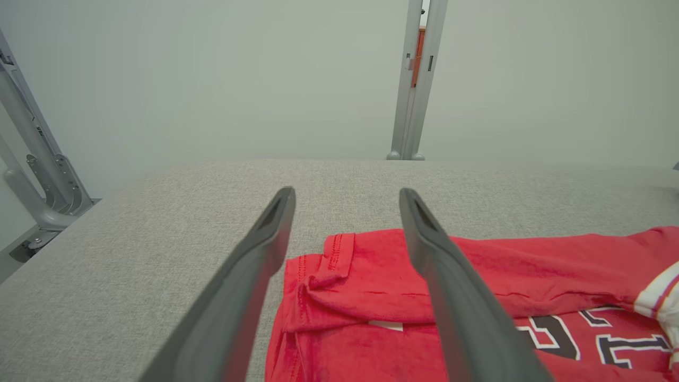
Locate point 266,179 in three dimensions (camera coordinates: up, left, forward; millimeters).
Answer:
(4, 106, 377)

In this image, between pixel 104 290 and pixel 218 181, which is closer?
pixel 104 290

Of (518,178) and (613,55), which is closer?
(518,178)

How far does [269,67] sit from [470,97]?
0.52 metres

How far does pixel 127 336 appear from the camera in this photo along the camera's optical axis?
0.614ft

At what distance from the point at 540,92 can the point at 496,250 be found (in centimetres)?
65.0

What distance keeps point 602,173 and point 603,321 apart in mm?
353

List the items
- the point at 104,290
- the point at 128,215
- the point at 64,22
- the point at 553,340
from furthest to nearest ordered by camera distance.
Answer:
the point at 64,22
the point at 128,215
the point at 104,290
the point at 553,340

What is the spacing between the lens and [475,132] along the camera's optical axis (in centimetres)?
72.0

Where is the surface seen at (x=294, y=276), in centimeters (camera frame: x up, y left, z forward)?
(-7.8, 3.6, 21.0)

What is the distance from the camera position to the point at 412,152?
2.488 feet

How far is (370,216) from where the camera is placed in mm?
299

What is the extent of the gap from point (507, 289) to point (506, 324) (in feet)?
0.58

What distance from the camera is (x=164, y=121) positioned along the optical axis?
2.332ft

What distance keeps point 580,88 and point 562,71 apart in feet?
0.27

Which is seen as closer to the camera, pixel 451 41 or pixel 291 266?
pixel 291 266

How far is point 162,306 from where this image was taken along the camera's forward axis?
0.21 meters

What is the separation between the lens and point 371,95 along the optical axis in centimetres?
68.0

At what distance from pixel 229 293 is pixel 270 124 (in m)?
0.70

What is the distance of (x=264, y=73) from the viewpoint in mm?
650

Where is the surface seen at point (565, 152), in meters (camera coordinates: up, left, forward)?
(0.088, -0.675, 0.748)

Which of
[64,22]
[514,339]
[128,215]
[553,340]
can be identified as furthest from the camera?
[64,22]

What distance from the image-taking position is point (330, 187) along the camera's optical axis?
353 mm
